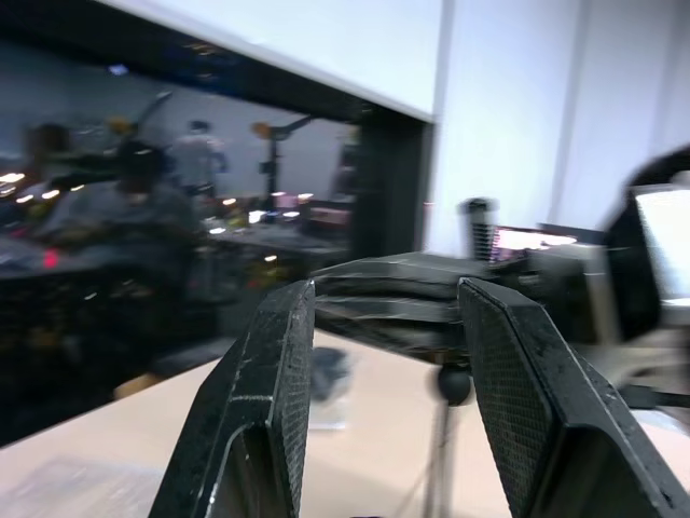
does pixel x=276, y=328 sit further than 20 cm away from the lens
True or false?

False

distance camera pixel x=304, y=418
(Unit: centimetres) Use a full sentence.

Measured from the camera, pixel x=304, y=418 is 8 cm away.

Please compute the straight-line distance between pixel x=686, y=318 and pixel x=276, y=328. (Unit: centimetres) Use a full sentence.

Measured in 3D, the distance from pixel x=686, y=318 to pixel x=276, y=328 is 11 cm.

